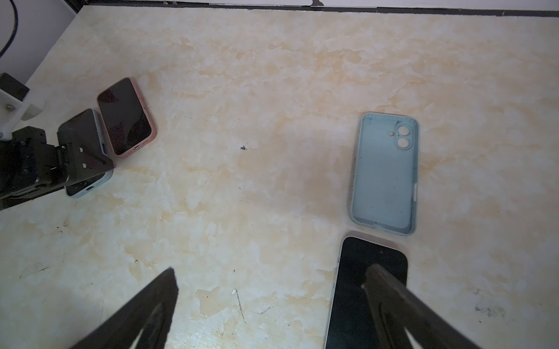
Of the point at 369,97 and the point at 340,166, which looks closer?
the point at 340,166

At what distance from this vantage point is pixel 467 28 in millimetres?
318

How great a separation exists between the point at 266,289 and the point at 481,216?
0.869ft

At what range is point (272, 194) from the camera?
272mm

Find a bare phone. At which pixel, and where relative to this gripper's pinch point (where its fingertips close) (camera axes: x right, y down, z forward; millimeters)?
(353,265), offset (93, 54, 129)

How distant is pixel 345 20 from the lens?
0.360m

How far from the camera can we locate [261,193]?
0.274m

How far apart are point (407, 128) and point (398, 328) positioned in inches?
10.48

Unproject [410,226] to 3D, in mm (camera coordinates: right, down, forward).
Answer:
(165, 65, 234)

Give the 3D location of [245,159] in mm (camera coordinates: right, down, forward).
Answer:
(-40, -12, 295)

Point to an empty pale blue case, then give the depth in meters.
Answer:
(384, 174), 0.259 meters

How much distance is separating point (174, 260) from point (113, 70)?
39.2 centimetres

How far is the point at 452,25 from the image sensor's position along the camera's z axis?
32.3 cm

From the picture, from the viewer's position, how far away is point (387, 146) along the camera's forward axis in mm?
270

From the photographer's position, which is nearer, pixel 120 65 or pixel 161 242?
pixel 161 242

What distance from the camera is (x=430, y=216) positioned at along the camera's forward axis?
236 mm

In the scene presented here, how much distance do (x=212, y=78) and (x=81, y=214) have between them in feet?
0.965

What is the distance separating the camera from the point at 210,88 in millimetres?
352
